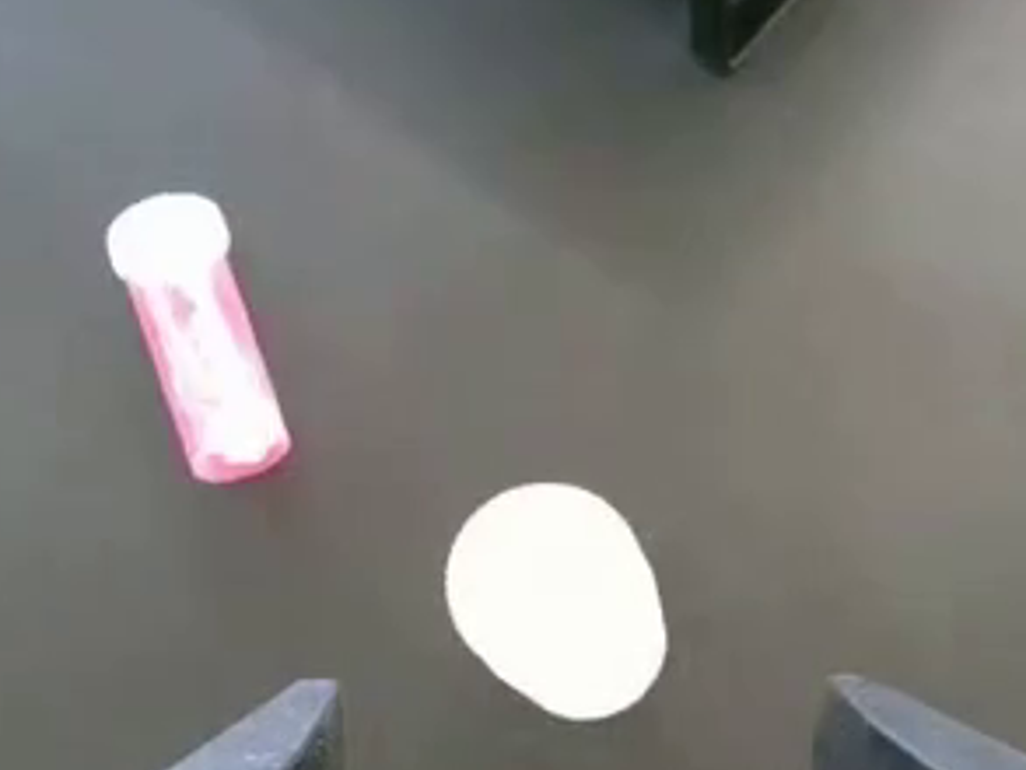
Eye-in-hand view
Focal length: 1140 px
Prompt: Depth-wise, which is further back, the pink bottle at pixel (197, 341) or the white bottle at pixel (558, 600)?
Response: pink bottle

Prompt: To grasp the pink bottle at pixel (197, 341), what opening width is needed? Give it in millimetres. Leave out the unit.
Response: 24

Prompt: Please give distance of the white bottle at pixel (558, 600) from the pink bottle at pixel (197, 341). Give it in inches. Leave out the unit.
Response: 4.7

